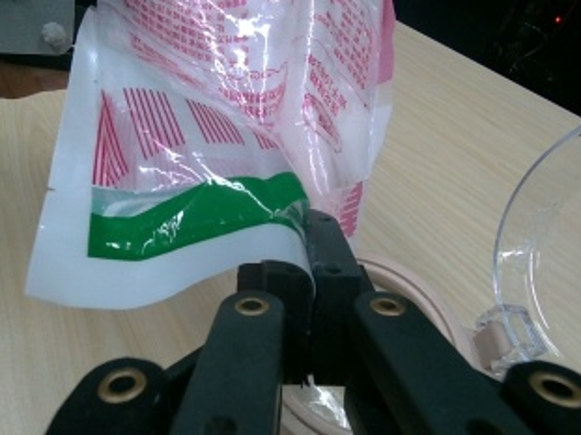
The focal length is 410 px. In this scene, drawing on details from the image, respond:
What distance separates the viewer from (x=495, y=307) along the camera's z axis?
0.467 ft

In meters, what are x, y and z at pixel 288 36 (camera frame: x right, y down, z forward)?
(-0.001, -0.059, 0.131)

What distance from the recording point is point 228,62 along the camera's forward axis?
126 millimetres

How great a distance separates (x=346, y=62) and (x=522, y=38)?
6.498 ft

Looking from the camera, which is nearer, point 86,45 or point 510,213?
point 86,45

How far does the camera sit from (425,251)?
302 millimetres

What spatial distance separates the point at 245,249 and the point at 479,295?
24.2 cm

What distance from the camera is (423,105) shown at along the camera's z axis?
1.494 ft

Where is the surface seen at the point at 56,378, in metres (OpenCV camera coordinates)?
(-0.122, 0.084, 0.203)

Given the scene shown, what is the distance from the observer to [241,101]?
4.97 inches

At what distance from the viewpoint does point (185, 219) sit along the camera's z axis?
104mm

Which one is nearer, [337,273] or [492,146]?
[337,273]

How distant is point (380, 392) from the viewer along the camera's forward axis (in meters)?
0.068

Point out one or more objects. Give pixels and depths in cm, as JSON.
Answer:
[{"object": "bag", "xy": [174, 236], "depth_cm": 10.2}]

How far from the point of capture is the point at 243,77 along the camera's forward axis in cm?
12.7

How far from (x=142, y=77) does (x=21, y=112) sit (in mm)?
324

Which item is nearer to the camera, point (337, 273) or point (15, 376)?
point (337, 273)

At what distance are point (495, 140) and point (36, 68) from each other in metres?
0.410
